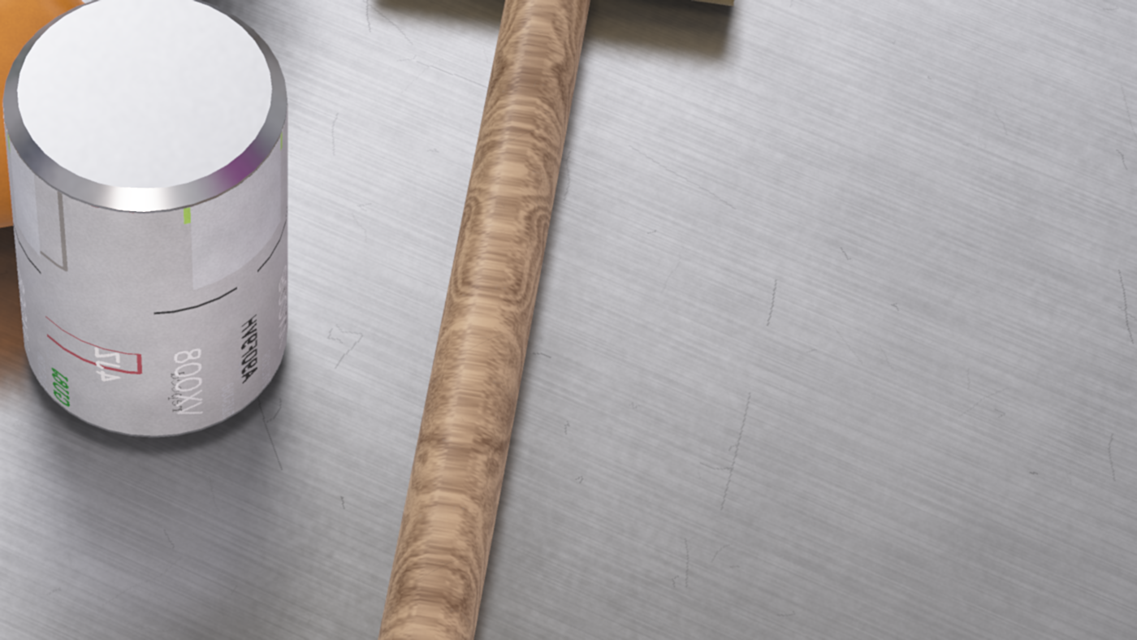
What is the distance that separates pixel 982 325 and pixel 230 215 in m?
0.236

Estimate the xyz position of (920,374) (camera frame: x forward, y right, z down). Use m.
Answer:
(1.142, 0.100, 0.015)

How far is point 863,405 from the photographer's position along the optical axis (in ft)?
3.721

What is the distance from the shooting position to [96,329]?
1072mm

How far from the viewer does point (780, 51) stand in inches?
47.65

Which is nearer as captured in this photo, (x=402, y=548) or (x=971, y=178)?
(x=402, y=548)

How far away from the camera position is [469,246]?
113.1 centimetres

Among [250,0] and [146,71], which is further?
[250,0]

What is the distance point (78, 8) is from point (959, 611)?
289 mm

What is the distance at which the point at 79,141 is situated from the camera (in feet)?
3.394

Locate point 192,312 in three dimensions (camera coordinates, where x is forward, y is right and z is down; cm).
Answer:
(106.6, -10.0, -0.2)

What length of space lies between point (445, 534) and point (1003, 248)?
0.204m

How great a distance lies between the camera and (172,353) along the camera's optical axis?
1.079 metres

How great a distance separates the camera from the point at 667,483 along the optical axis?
1.115 m

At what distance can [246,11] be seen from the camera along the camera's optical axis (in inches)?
47.55

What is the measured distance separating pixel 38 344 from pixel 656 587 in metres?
0.182
